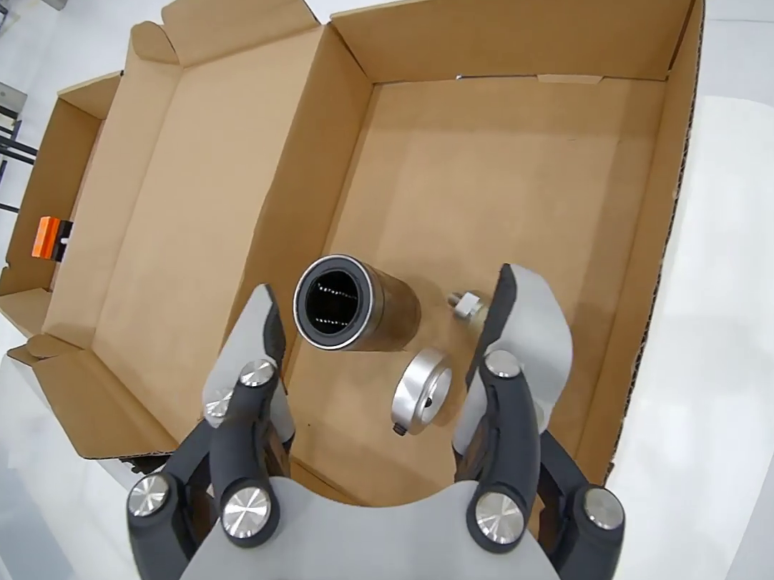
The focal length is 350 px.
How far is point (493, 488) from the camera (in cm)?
6.1
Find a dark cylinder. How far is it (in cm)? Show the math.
Pixel: (331, 299)
Edge pixels: (356, 349), (357, 260)
Apparent size = √((357 − 356)² + (349 − 260)²) = 89 px
Real size ≈ 4.7 cm
Distance = focal length × real size ÷ apparent size = 350 × 4.7 ÷ 89 = 18.5 cm
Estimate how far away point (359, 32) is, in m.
0.234
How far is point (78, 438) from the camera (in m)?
0.243
